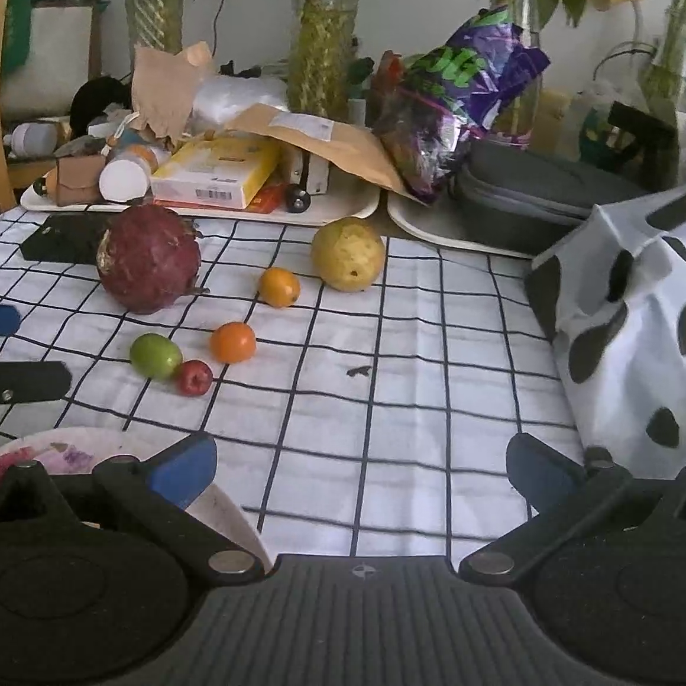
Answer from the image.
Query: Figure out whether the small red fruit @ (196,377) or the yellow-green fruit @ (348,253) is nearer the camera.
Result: The small red fruit is nearer the lens.
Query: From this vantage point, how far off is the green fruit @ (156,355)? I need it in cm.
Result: Close to 24.7 centimeters.
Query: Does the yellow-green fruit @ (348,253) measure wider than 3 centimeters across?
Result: yes
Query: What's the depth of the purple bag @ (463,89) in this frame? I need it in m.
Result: I'd say 0.369 meters.
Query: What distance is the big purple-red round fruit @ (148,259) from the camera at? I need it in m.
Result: Roughly 0.263 meters from the viewpoint.
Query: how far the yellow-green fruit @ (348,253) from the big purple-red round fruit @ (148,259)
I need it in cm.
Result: It's about 13.6 centimeters.
